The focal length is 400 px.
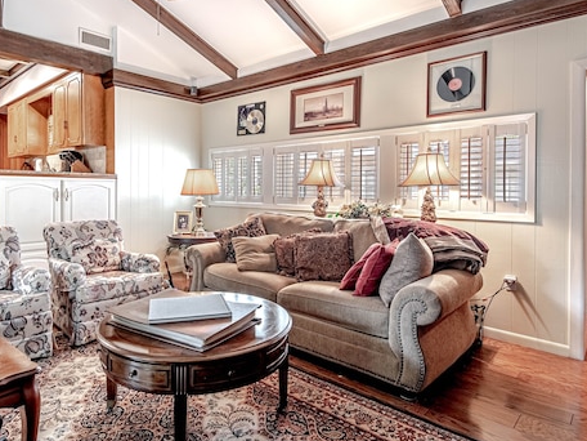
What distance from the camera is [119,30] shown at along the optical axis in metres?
4.59

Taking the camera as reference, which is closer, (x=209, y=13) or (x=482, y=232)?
(x=482, y=232)

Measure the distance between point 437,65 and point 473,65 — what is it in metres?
0.29

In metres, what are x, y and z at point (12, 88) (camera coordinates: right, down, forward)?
(-4.60, -2.16, 6.02)

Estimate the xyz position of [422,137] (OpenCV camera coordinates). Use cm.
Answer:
(115, -75, 368)

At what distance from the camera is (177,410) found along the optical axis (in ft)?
5.35

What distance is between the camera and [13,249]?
2858 millimetres

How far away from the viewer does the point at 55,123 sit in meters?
5.01

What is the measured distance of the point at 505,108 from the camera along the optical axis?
330 centimetres

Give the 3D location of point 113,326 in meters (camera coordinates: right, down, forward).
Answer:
(-0.88, 0.52, 1.89)

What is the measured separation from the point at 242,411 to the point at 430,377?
1.06 m

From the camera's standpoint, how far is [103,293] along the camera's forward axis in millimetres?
2978

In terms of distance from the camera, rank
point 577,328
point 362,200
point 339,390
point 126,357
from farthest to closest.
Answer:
1. point 362,200
2. point 577,328
3. point 339,390
4. point 126,357

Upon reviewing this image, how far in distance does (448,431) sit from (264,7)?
384 centimetres

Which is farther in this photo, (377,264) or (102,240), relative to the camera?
(102,240)

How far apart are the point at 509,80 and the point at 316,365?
2.65 metres

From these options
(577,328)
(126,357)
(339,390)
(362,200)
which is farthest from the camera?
(362,200)

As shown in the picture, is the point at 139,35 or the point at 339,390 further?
the point at 139,35

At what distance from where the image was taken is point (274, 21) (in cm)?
410

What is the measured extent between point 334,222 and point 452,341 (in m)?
1.34

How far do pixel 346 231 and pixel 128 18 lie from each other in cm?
362

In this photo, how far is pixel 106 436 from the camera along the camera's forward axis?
6.07 feet

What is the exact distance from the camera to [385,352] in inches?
95.2
